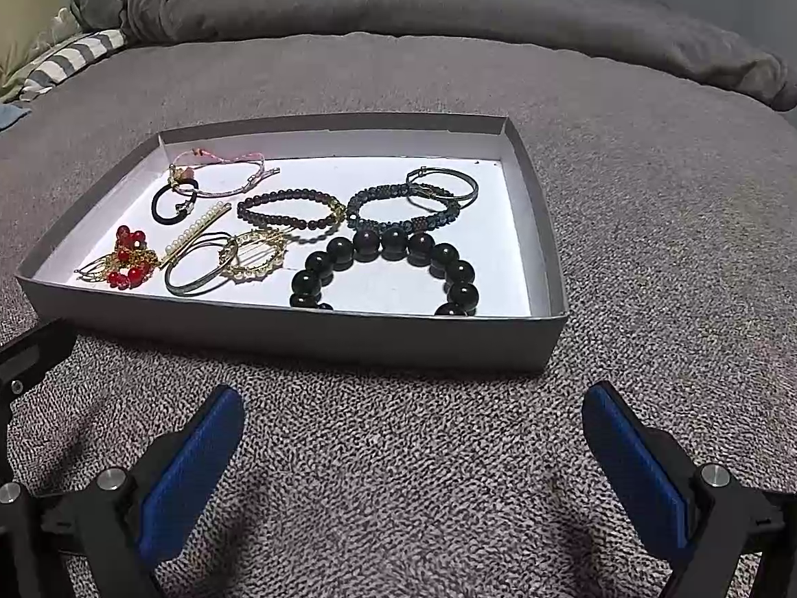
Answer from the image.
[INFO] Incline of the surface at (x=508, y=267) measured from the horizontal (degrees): 2
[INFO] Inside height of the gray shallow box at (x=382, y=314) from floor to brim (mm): 30
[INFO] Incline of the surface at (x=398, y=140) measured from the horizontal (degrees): 83
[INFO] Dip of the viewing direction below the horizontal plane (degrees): 45
